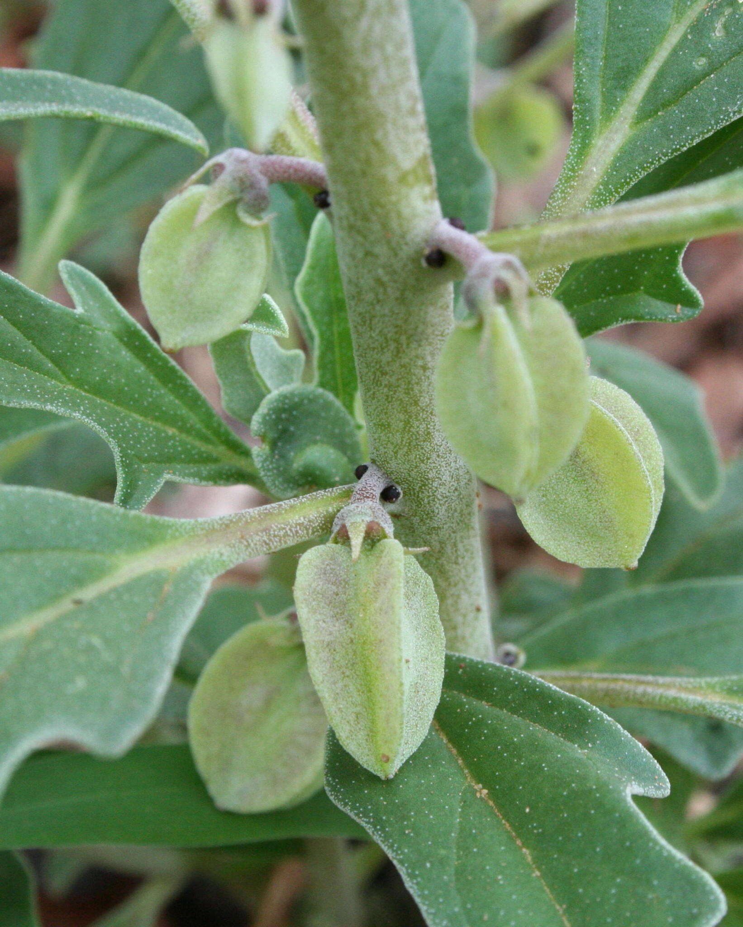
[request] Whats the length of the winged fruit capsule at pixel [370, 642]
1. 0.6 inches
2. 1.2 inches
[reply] 1.
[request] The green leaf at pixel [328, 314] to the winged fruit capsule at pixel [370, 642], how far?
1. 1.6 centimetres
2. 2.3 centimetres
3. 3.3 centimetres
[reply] 3.
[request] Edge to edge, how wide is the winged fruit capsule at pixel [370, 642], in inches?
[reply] 0.3 inches
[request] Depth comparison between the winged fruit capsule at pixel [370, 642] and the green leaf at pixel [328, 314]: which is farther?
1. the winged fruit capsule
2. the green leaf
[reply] 2.
